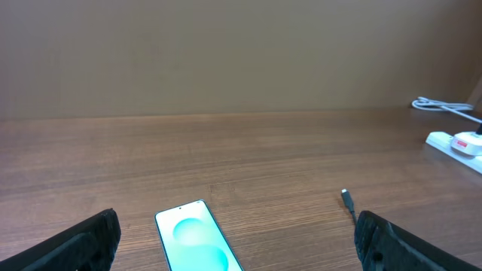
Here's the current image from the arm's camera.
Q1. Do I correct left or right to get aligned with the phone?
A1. left

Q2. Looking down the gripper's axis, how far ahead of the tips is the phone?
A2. 118 mm

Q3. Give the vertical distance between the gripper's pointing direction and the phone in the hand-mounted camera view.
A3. 166 mm down

